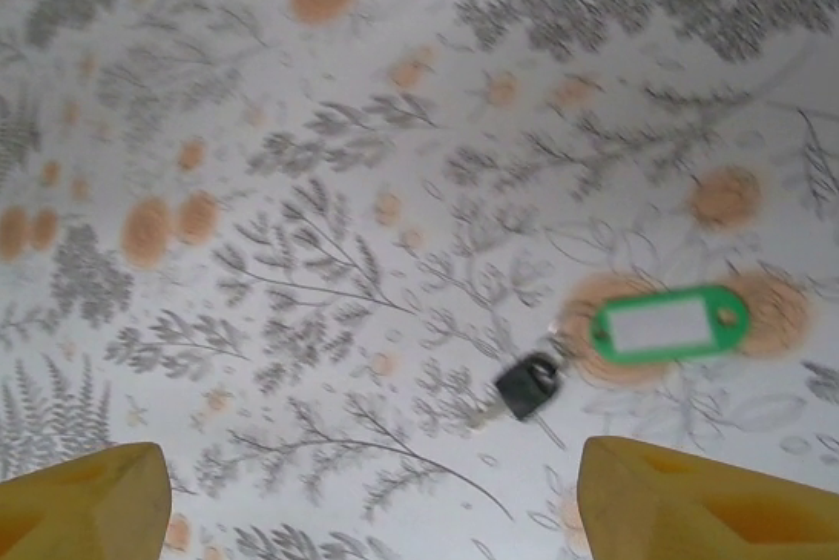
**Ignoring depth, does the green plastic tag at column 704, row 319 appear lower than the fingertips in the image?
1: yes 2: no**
2

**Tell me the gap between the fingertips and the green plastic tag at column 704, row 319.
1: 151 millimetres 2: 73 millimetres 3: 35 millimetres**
1

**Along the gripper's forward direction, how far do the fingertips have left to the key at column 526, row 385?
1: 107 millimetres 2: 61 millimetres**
1

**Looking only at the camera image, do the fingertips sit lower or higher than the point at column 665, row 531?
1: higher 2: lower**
1

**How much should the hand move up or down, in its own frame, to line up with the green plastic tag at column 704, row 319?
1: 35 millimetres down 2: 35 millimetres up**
1

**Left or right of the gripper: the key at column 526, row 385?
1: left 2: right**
2

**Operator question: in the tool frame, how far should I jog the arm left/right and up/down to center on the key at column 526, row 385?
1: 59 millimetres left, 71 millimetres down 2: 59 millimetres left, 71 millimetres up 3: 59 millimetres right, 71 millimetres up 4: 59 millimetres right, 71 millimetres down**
4

